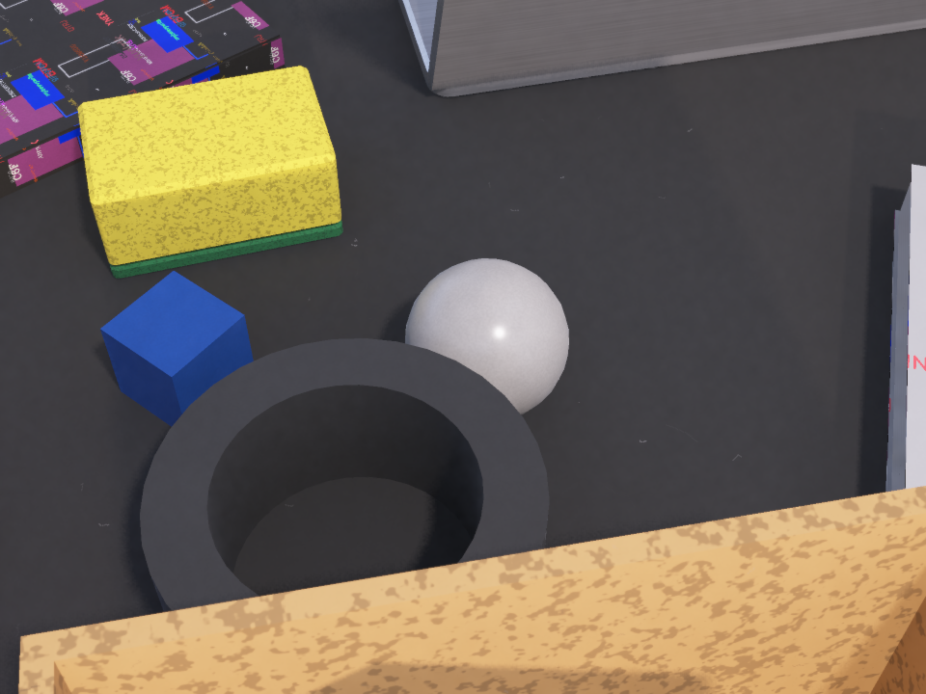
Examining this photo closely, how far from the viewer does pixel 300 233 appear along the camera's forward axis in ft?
1.561

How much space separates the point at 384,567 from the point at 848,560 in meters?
0.161

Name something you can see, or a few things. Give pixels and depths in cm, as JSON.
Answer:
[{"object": "sponge", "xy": [209, 171], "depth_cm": 44.7}, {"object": "ball", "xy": [495, 327], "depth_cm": 38.8}]

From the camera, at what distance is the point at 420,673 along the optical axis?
27.4cm

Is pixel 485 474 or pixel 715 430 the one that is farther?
pixel 715 430

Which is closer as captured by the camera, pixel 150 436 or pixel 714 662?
pixel 714 662

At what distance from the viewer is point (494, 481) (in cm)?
35.3

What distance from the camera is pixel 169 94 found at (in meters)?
0.474

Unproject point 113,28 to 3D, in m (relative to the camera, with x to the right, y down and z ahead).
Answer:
(-0.148, -0.135, 0.538)

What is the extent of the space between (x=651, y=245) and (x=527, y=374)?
111mm

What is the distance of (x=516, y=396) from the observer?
396mm

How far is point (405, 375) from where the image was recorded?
0.378 meters

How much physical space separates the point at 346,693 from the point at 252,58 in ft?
1.084

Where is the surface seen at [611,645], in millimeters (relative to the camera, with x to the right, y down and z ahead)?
(33, 66, 281)

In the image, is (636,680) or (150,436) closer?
(636,680)

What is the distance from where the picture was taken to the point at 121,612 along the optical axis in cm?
38.0

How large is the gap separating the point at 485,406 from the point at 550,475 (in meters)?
0.053

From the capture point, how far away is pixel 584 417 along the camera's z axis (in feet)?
1.403
